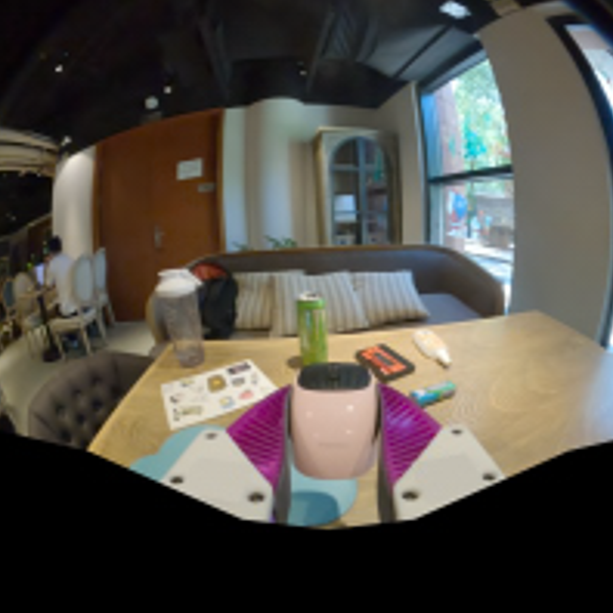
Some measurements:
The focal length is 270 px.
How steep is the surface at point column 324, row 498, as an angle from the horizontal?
About 1°
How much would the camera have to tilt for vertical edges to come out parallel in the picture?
About 20°
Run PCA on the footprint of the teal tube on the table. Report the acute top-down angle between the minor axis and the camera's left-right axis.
About 79°
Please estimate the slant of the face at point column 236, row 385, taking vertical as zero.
About 89°
